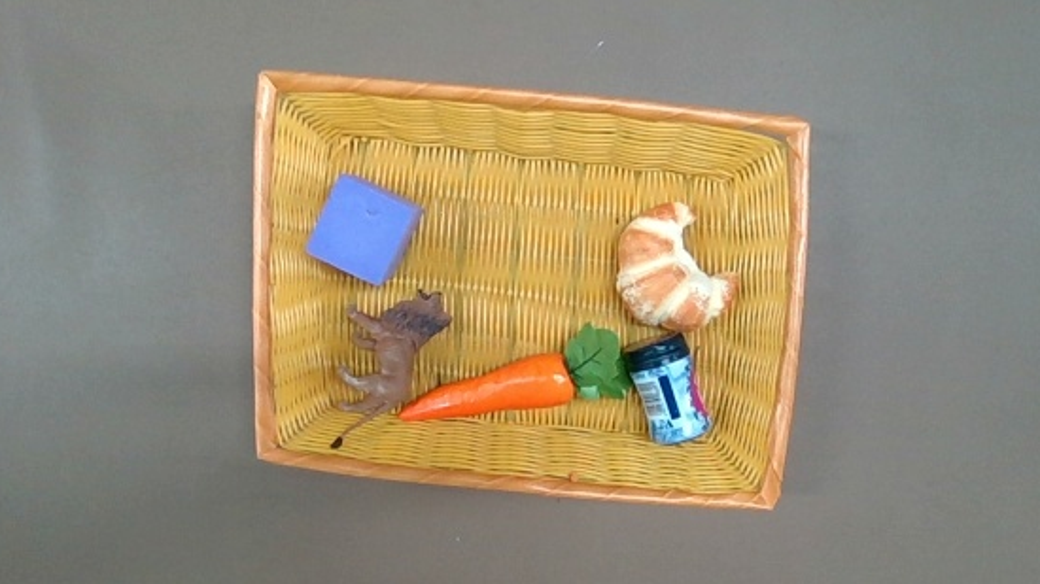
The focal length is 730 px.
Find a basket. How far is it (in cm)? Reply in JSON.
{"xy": [528, 180], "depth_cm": 57.9}
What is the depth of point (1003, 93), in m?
0.570
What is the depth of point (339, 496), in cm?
61.3
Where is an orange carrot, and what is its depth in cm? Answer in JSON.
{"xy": [536, 382], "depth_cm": 56.3}
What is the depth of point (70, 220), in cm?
59.2
